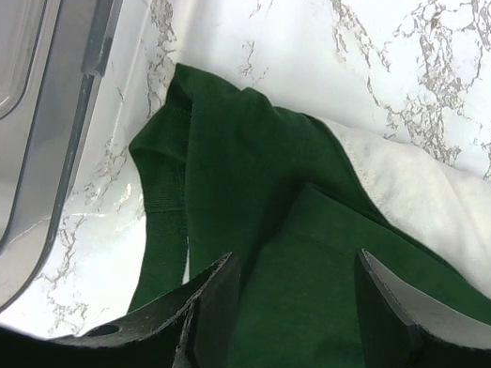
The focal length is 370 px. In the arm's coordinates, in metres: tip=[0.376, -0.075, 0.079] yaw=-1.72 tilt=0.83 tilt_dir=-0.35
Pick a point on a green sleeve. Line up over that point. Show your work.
Green sleeve: at (275, 364)
Going straight down, the gripper lands at: (277, 244)
Gap right in the image ≈ -0.001 m
Gap up in the image ≈ -0.069 m
Image right, in the arm's axes = (cos(yaw), sin(yaw)) = (cos(-1.72), sin(-1.72)) = (-0.149, -0.989)
Image up, in the arm's axes = (-sin(yaw), cos(yaw)) = (0.989, -0.149)
Move = gap right · image right + gap up · image up = -0.001 · (-0.149, -0.989) + (-0.069) · (0.989, -0.149) = (-0.068, 0.011) m
Goal = tip + move = (0.376, -0.075) + (-0.068, 0.011) = (0.308, -0.064) m
Length of the move = √((-0.068)² + 0.011²) = 0.069 m
Lined up before moving (within 0.02 m)? 0.069 ≥ 0.02, so no
